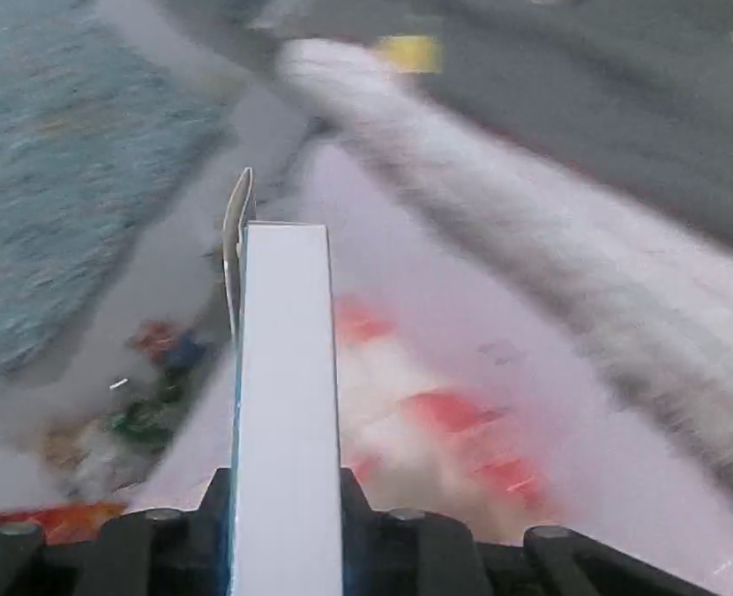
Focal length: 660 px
In this image, the depth of pixel [145, 79] is roughly 149.8 cm.
Pixel [70, 505] sits 164.3 cm from the camera.
From the lens, pixel [653, 428] is about 24.0 cm away.
Taking depth into account, pixel [70, 505] and pixel [653, 428] are 177.4 cm apart.
From the viewpoint of this photo, pixel [310, 420] is 11.0 cm away.
